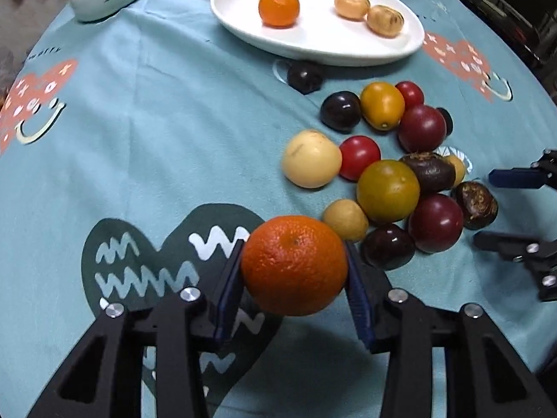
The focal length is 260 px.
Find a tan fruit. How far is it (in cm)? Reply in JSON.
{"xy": [344, 214], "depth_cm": 14.9}
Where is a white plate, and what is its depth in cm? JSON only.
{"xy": [320, 36], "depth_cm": 25.5}
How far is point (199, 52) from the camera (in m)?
0.226
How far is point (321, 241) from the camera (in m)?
0.099
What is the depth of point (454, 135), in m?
0.220
